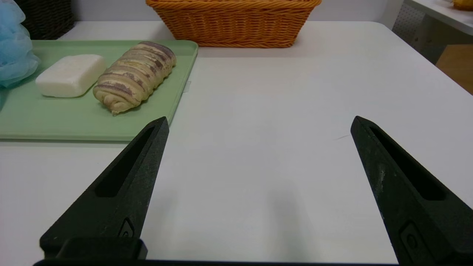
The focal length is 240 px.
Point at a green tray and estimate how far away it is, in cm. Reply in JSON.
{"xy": [38, 117], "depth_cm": 29.7}
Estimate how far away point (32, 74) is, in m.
0.379
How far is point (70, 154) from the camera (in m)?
0.254
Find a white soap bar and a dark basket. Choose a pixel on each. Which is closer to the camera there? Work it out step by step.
White soap bar: at (64, 81), depth ~ 31.4 cm
Dark basket: at (48, 22), depth ~ 46.6 cm
Comparison: 31.4 < 46.6
Answer: white soap bar
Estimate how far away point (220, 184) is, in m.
0.225
